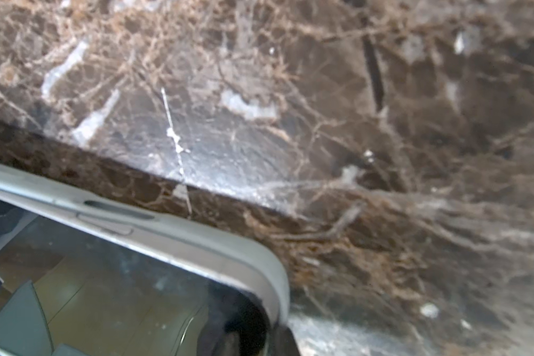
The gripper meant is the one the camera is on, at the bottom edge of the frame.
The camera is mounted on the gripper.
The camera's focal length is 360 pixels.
How far off are the gripper fingertips from the pale grey soft-rimmed phone case at column 221, row 256? Answer: 1.0 inches
